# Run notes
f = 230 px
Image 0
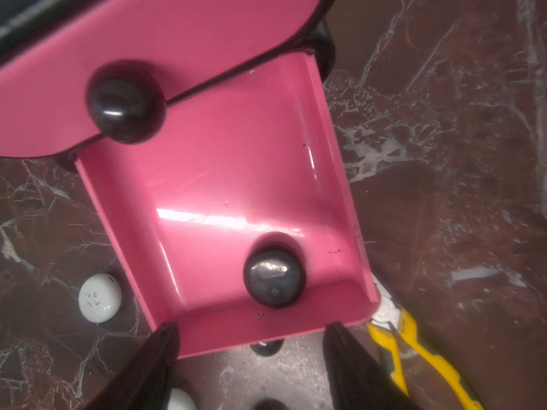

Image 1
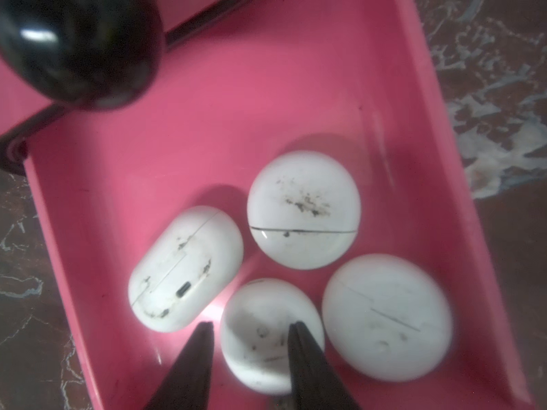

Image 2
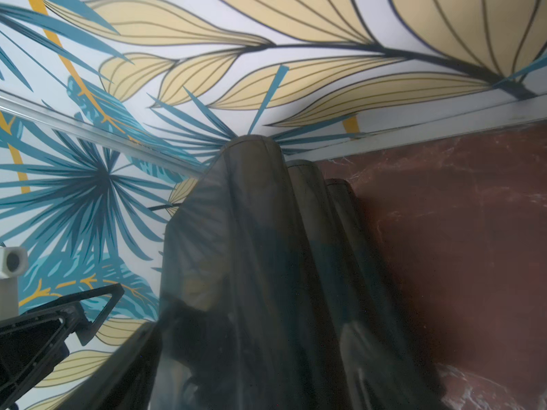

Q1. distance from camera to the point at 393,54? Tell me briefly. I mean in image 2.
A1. 21.2 cm from the camera.

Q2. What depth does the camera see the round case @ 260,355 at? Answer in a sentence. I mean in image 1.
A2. Its depth is about 10.1 cm.

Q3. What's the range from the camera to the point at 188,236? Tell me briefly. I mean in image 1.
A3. Close to 10.0 cm.

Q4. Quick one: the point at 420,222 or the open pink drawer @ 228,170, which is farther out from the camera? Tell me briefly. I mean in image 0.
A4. Farther: the point at 420,222

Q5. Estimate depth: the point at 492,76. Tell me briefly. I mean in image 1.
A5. Maybe 12.1 cm.

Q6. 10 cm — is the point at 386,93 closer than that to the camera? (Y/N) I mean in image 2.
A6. N.

